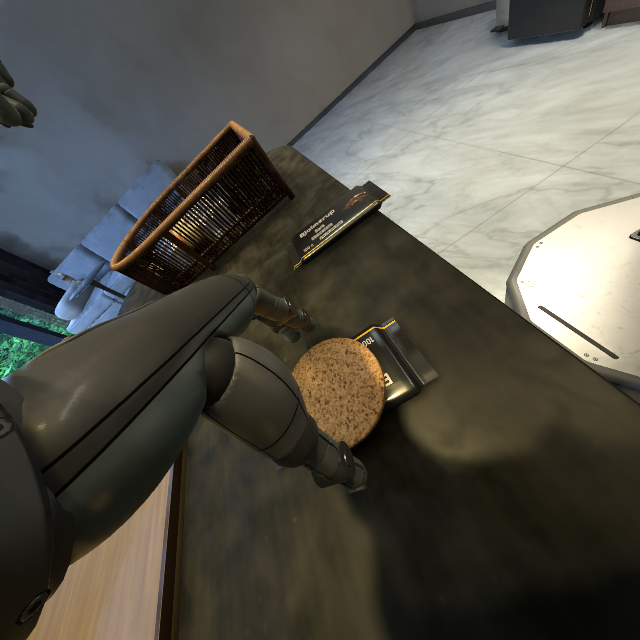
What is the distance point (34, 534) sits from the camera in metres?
0.037

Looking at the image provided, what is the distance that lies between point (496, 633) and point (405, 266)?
252 millimetres

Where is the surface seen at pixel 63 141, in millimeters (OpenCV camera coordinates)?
(-2854, -1986, 2569)

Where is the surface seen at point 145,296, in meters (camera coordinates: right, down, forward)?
(-0.530, -0.071, 0.701)

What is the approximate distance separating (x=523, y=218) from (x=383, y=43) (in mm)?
3481

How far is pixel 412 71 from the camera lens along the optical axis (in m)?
2.370

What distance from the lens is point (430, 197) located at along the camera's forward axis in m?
1.410

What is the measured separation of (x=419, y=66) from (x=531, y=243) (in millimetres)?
2850

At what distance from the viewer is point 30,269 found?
3131 millimetres

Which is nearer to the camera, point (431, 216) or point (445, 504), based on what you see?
point (445, 504)

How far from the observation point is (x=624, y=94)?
3.524 feet

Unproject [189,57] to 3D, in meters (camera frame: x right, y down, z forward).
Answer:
(-1.389, -2.793, 2.456)

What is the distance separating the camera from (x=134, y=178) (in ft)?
9.735

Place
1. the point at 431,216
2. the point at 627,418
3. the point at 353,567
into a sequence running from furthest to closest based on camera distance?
1. the point at 431,216
2. the point at 353,567
3. the point at 627,418

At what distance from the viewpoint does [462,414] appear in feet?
0.535

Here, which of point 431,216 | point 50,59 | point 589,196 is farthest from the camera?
point 50,59

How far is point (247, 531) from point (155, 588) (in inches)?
4.47

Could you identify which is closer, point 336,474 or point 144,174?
point 336,474

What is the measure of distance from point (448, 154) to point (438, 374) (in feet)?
6.194

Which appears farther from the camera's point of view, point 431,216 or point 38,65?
point 38,65

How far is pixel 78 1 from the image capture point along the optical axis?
80.75 inches

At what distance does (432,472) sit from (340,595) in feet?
0.328

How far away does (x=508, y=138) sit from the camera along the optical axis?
4.295ft
